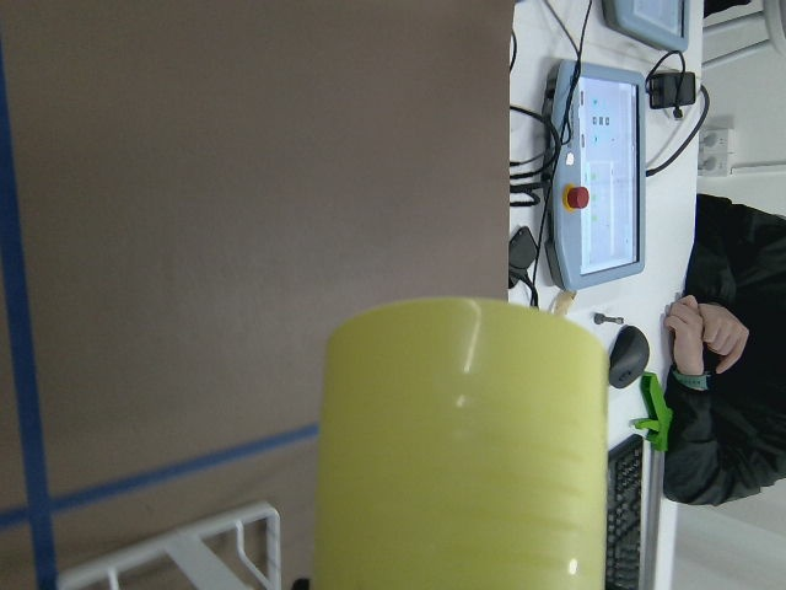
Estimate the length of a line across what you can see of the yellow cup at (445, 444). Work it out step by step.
True size ≈ 6.2 cm
Edges: (319, 443), (606, 447)
Apparent size = √((606 − 319)² + (447 − 443)²) = 287 px
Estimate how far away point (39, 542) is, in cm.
34.9
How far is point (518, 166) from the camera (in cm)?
65.7
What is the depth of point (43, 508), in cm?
34.4
